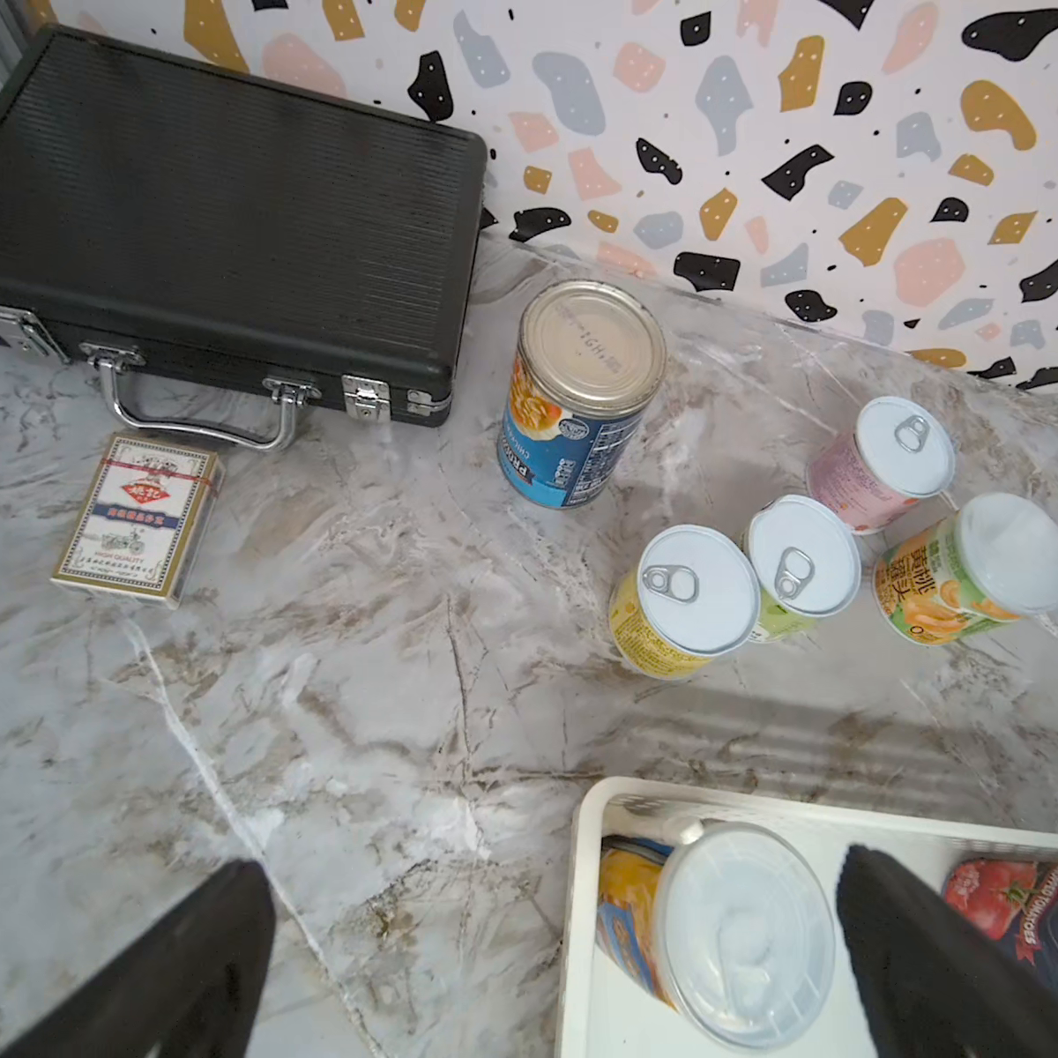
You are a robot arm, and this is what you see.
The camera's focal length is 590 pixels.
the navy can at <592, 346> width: 8 cm
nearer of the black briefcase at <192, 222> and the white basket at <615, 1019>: The white basket
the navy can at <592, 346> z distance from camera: 33 cm
